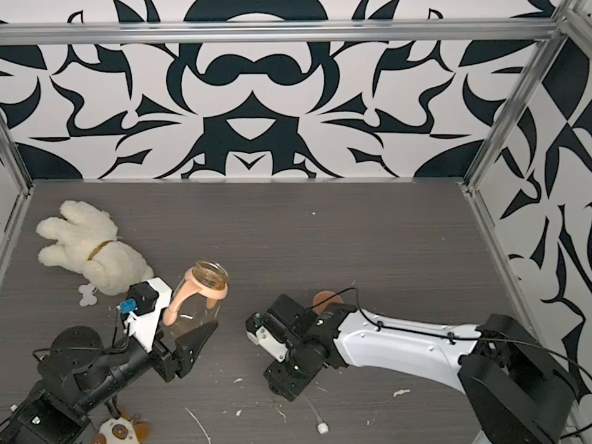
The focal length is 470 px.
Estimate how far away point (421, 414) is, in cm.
86.4
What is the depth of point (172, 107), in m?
1.109
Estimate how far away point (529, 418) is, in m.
0.460
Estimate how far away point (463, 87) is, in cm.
107.2
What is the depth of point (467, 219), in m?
1.215
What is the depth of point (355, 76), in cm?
104.8
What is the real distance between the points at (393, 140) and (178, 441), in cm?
85.3
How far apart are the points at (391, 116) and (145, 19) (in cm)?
61.2
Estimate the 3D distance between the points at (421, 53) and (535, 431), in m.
0.804
